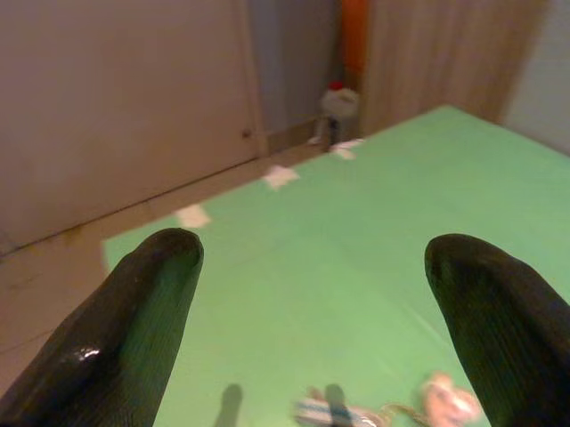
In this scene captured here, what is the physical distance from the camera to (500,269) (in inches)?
2.91

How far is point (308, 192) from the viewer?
0.482m

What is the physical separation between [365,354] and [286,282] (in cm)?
10.9

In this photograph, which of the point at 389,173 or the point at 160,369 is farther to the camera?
the point at 389,173

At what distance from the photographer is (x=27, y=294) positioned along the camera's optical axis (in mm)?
919

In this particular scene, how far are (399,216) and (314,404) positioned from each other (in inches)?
9.40

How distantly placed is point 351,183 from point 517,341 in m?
0.430

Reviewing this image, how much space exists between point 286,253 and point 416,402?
0.193m

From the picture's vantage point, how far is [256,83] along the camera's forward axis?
1.066m

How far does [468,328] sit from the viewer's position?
8.0 centimetres

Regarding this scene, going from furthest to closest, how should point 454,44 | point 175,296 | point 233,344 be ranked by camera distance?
point 454,44, point 233,344, point 175,296

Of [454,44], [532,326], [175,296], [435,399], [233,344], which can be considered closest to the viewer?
[532,326]

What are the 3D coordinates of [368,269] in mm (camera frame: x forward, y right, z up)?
(381, 85, -58)

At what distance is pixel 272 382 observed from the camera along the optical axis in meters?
0.301

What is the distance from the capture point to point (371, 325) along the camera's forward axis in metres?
0.330

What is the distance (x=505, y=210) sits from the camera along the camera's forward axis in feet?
1.400

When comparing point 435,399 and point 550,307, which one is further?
point 435,399

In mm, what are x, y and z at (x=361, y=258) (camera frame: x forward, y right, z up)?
(392, 80, -48)

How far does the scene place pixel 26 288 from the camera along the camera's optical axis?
93.0cm

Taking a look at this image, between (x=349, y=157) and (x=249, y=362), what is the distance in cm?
32.7

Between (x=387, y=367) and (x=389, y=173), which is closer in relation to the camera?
(x=387, y=367)

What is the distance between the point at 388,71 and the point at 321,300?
70.5 cm

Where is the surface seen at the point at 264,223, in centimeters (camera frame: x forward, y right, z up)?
(44.7, -2.8, -1.2)
